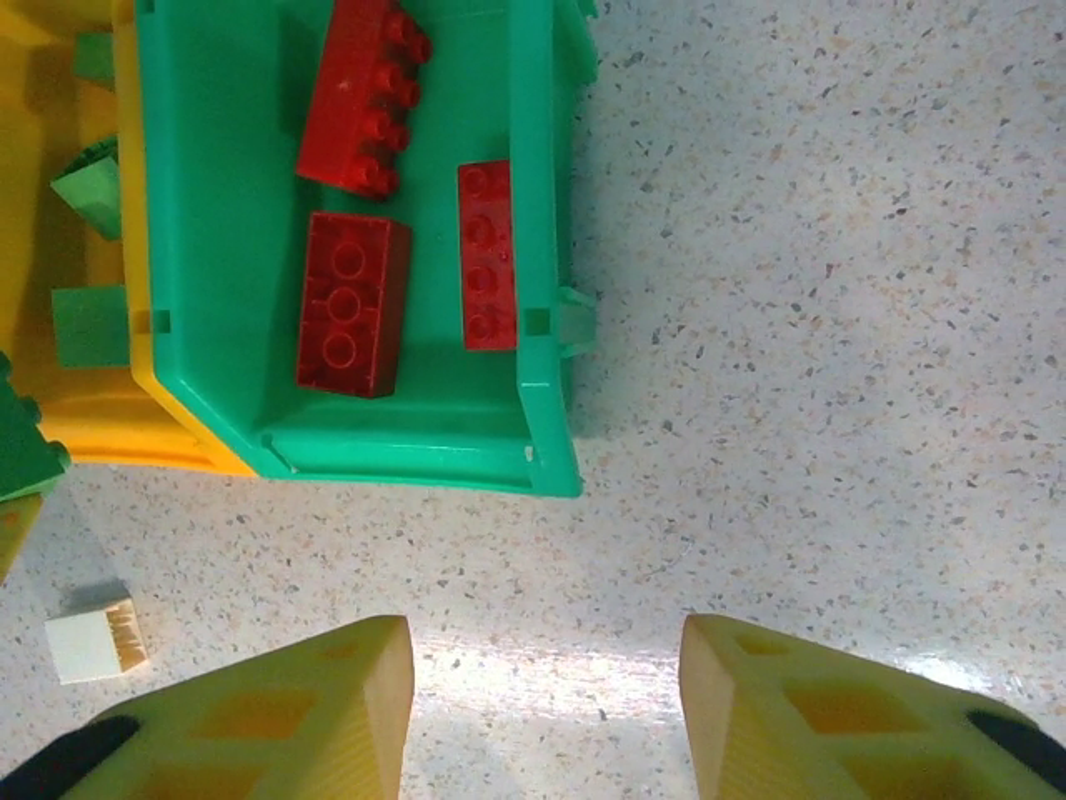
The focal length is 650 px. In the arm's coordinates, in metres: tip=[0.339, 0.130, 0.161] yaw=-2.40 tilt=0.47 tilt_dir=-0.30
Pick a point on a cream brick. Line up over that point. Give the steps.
Cream brick: at (95, 639)
Where the gripper would land: (646, 479)
Error right in the picture ≈ -0.248 m
Error up in the picture ≈ -0.082 m
Picture right, in the arm's axes = (cos(yaw), sin(yaw)) = (cos(-2.40), sin(-2.40)) = (-0.737, -0.675)
Picture up, in the arm's axes = (-sin(yaw), cos(yaw)) = (0.675, -0.737)
Move = error right * picture right + error up * picture up = -0.248 * (-0.737, -0.675) + (-0.082) * (0.675, -0.737) = (0.127, 0.228) m
Goal = tip + move = (0.339, 0.130) + (0.127, 0.228) = (0.466, 0.358) m
Length of the move = sqrt(0.127^2 + 0.228^2) = 0.261 m
Already lined up (within 0.02 m)? 0.261 >= 0.02, so no
